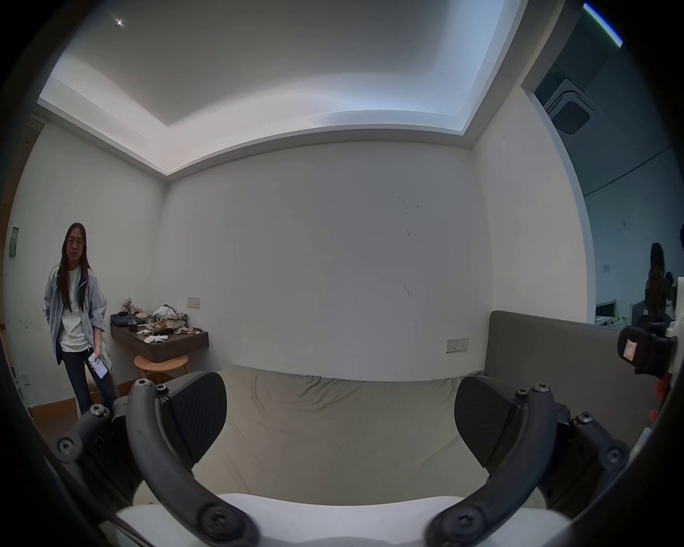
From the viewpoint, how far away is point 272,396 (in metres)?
1.035

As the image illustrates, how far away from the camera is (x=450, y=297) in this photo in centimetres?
128.1

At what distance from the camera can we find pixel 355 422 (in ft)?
2.690

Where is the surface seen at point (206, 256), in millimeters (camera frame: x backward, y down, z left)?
(-1531, -158, 1203)

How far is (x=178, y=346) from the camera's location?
1.129 meters

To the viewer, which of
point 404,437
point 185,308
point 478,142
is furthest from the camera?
point 185,308

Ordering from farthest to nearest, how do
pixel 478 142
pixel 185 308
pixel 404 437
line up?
pixel 185 308 > pixel 478 142 > pixel 404 437

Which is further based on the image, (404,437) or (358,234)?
(358,234)

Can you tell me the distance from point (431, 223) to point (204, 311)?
198.1 cm

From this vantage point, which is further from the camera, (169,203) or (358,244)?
(169,203)

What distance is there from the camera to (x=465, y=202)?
1317mm

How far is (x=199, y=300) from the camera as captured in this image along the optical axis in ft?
4.968

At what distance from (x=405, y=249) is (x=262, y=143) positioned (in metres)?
1.472

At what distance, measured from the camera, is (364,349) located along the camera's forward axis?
1324 millimetres

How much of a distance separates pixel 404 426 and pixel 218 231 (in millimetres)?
1924

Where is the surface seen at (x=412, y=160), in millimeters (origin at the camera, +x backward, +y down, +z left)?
(-1389, -909, -560)

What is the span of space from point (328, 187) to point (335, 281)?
2.312 feet

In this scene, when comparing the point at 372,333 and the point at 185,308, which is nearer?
the point at 372,333

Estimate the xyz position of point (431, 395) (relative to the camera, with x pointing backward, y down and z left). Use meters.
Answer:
(-1.033, 0.746, -0.549)

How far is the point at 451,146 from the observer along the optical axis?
4.477 ft

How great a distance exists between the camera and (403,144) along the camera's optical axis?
4.626ft

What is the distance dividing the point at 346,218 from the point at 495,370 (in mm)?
1501

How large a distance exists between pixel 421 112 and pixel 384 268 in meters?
1.449
